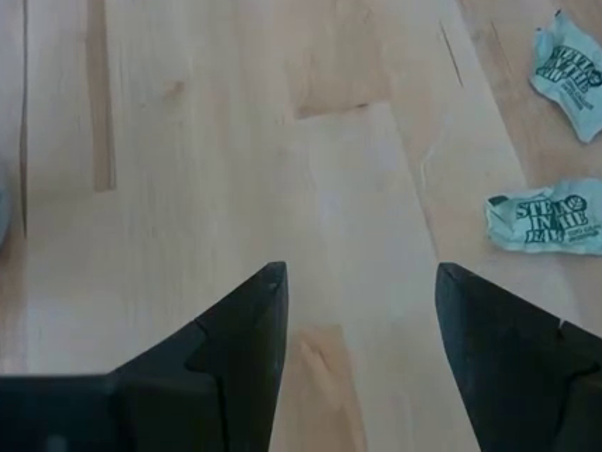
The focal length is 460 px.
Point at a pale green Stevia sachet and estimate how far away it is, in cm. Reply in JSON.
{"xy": [566, 217], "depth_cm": 18.0}
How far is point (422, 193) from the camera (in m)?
0.19
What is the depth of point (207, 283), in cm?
19.0
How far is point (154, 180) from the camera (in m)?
0.21
